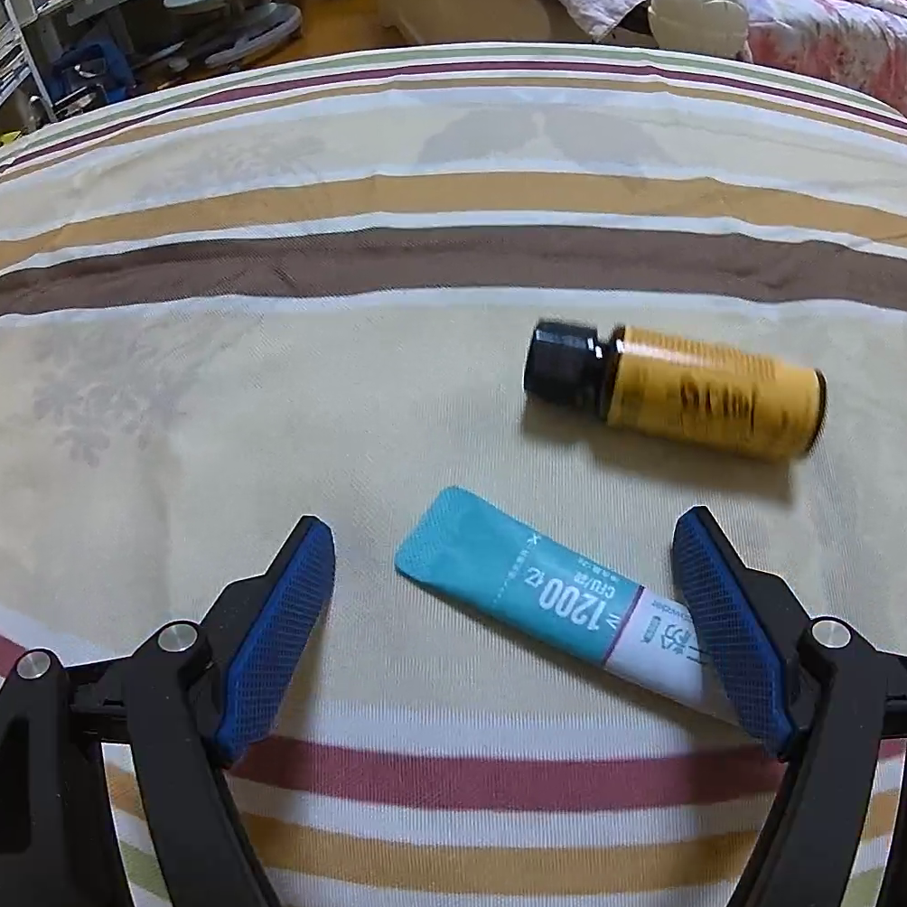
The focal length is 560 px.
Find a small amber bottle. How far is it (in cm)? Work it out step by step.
Position in the image: (658, 384)
Opposite edges: (664, 436), (686, 338)
Apparent span = √((686 - 664)² + (436 - 338)²) = 100 px
True span ≈ 2.3 cm
Depth = focal length · true span / apparent span = 560 · 2.3 / 100 = 12.9 cm
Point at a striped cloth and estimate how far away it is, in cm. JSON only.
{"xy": [206, 315], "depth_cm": 16.0}
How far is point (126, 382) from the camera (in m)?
0.147
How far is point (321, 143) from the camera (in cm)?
21.4
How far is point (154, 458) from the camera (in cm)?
13.2
